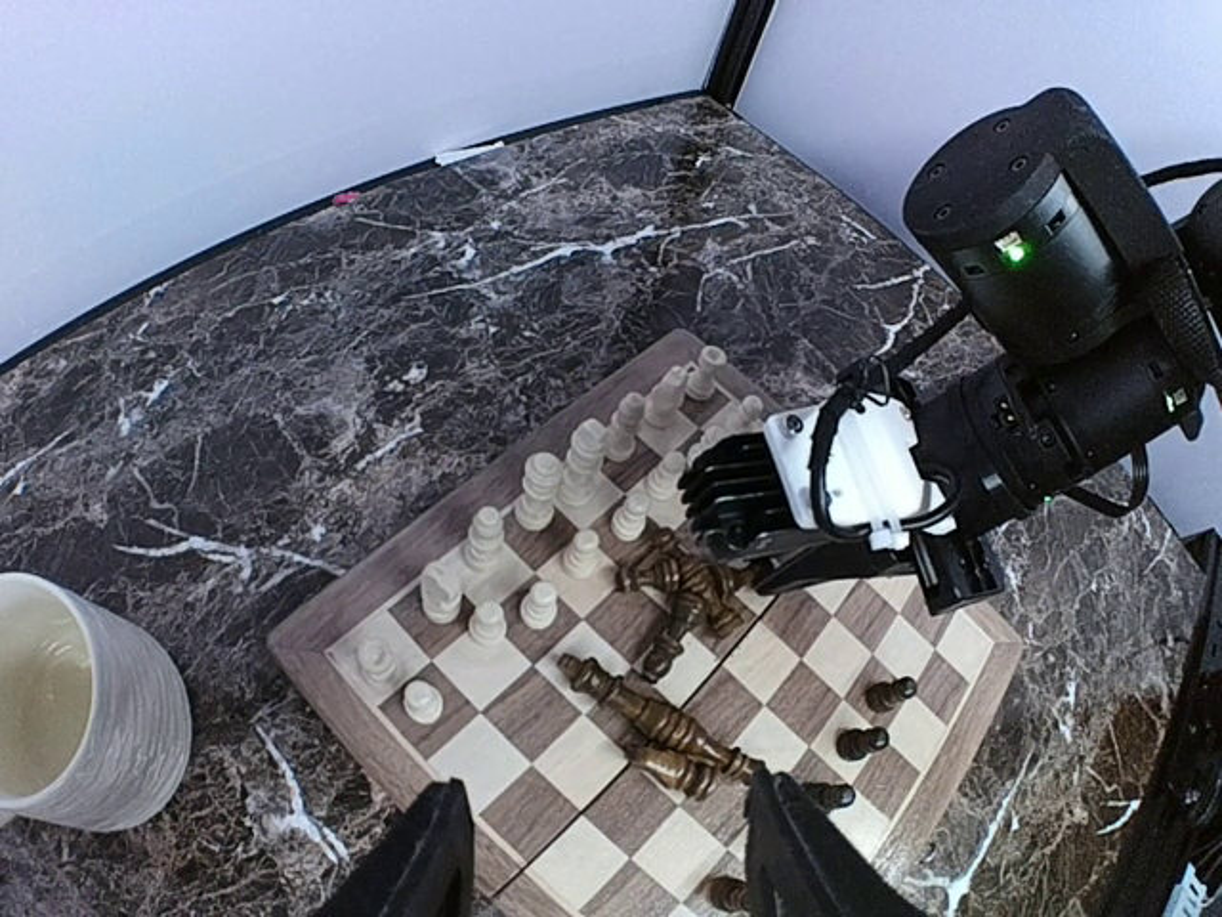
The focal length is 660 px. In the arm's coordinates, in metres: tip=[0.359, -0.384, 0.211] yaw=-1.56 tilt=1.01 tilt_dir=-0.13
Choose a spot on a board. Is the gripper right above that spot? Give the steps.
Board: pixel (579, 835)
Where the gripper would land: (516, 826)
Offset right in the picture ≈ 0.025 m
Offset up in the picture ≈ -0.003 m
Picture right, in the arm's axes = (cos(yaw), sin(yaw)) = (cos(-1.56), sin(-1.56)) = (0.011, -1.000)
Picture up, in the arm's axes = (-sin(yaw), cos(yaw)) = (1.000, 0.011)
Move = offset right × picture right + offset up × picture up = 0.025 × (0.011, -1.000) + (-0.003) × (1.000, 0.011) = (-0.003, -0.025) m
Target = tip + move = (0.359, -0.384) + (-0.003, -0.025) = (0.356, -0.409) m
Distance to move = √((-0.003)² + (-0.025)²) = 0.025 m
Lined up (within 0.02 m)? 0.025 ≥ 0.02, so no
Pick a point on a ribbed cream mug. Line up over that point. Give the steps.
Ribbed cream mug: pixel (96, 715)
Where the gripper would land: (516, 826)
Offset right in the picture ≈ -0.153 m
Offset up in the picture ≈ 0.015 m
Picture right, in the arm's axes = (cos(yaw), sin(yaw)) = (cos(-1.56), sin(-1.56)) = (0.011, -1.000)
Picture up, in the arm's axes = (-sin(yaw), cos(yaw)) = (1.000, 0.011)
Move = offset right × picture right + offset up × picture up = -0.153 × (0.011, -1.000) + 0.015 × (1.000, 0.011) = (0.013, 0.153) m
Target = tip + move = (0.359, -0.384) + (0.013, 0.153) = (0.372, -0.231) m
Distance to move = √(0.013² + 0.153²) = 0.154 m
Lined up before the move (within 0.02 m)? 0.154 ≥ 0.02, so no
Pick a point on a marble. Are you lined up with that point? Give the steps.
Marble: pixel (214, 447)
Where the gripper would land: (516, 826)
Offset right in the picture ≈ -0.172 m
Offset up in the picture ≈ 0.174 m
Picture right, in the arm's axes = (cos(yaw), sin(yaw)) = (cos(-1.56), sin(-1.56)) = (0.011, -1.000)
Picture up, in the arm's axes = (-sin(yaw), cos(yaw)) = (1.000, 0.011)
Move = offset right × picture right + offset up × picture up = -0.172 × (0.011, -1.000) + 0.174 × (1.000, 0.011) = (0.172, 0.174) m
Target = tip + move = (0.359, -0.384) + (0.172, 0.174) = (0.531, -0.210) m
Distance to move = √(0.172² + 0.174²) = 0.245 m
Lined up (within 0.02 m)? 0.245 ≥ 0.02, so no
